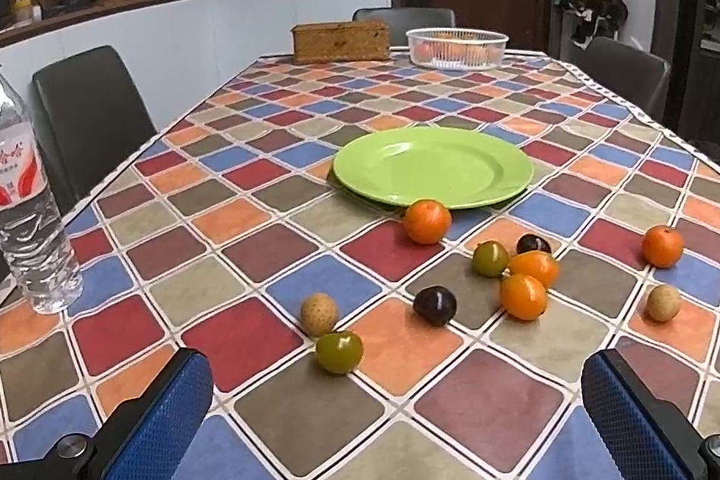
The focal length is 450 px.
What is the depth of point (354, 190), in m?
0.440
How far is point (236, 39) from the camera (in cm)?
205.1
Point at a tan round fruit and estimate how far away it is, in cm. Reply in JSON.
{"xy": [664, 300], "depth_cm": 29.2}
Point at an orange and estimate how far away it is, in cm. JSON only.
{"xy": [521, 296], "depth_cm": 29.8}
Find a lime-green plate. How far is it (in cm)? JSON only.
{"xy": [457, 167], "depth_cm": 52.4}
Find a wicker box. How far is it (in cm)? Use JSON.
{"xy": [347, 38], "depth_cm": 111.2}
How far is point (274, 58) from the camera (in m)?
1.260
